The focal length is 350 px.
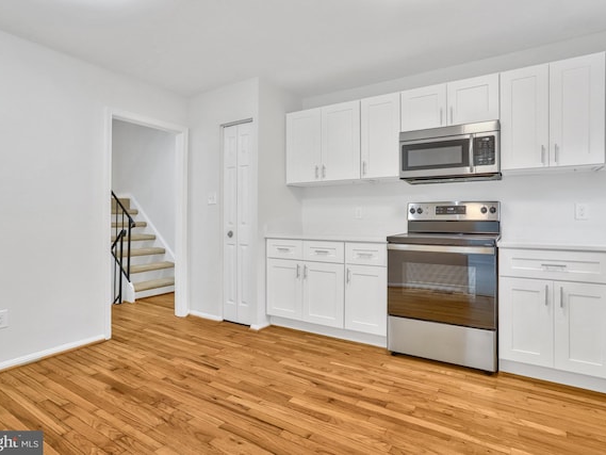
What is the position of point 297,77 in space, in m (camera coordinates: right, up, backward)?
(-0.05, 1.46, -3.41)

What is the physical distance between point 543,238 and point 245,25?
2.78m

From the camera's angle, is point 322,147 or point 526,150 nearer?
point 526,150

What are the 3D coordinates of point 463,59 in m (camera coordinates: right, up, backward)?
(1.39, 1.45, -2.98)

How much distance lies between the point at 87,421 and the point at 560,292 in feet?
9.63

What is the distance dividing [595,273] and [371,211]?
6.06 ft

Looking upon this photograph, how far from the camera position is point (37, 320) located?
2.80 meters

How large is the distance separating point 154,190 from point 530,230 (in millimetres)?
5315

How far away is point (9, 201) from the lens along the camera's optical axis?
2.62 m

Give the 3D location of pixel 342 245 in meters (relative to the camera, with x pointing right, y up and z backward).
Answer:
(0.35, -0.16, -3.11)

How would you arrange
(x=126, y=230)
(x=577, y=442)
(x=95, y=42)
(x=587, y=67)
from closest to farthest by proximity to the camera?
(x=577, y=442), (x=587, y=67), (x=95, y=42), (x=126, y=230)

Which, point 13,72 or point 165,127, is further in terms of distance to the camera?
point 165,127

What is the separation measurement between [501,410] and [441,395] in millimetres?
325

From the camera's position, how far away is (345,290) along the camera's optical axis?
309 centimetres

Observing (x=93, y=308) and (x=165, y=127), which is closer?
(x=93, y=308)

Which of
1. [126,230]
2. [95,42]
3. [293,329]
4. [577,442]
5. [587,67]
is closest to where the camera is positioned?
[577,442]

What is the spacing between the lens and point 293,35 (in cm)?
262

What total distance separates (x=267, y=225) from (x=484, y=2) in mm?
2476

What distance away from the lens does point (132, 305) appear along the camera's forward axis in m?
4.49

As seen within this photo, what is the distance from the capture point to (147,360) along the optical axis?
8.99 ft

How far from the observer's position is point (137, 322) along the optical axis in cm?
377

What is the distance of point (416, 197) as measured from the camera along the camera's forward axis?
3.27 m

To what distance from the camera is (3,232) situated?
2.60 metres
